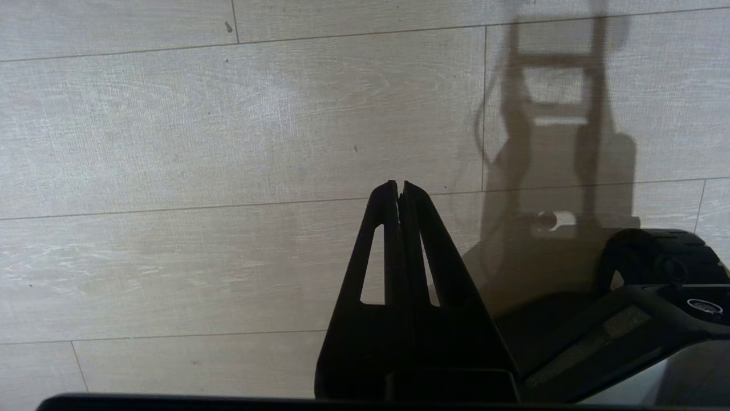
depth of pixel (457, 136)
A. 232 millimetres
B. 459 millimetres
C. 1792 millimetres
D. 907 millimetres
B
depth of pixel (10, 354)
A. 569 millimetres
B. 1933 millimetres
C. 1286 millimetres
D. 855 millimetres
A
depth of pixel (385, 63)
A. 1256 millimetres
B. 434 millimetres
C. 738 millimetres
B
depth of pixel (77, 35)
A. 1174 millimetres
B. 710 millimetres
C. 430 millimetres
C
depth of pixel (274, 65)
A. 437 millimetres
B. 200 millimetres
A
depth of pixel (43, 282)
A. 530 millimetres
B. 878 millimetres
A
